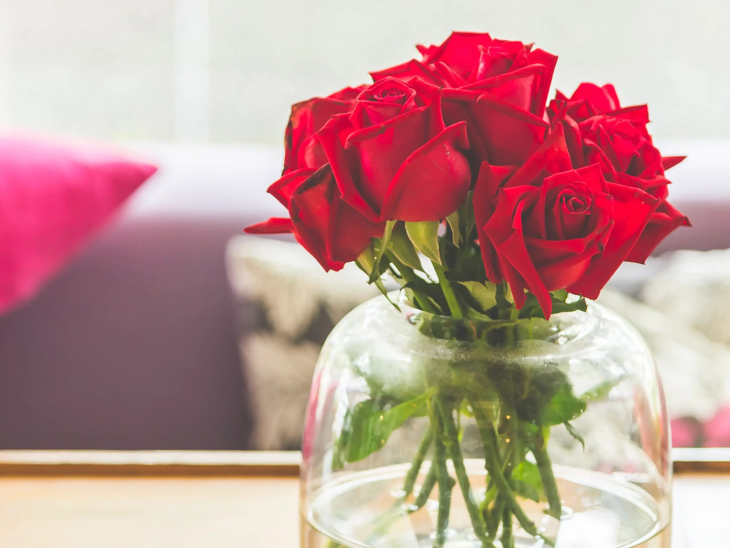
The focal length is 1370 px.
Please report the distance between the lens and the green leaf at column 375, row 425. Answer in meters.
0.607
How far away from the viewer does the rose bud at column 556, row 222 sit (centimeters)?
53.3
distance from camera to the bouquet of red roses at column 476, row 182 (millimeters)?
550
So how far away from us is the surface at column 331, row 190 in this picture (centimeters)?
56.1
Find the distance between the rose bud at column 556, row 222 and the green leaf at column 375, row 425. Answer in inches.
5.2
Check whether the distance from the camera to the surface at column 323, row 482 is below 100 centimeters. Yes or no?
Yes
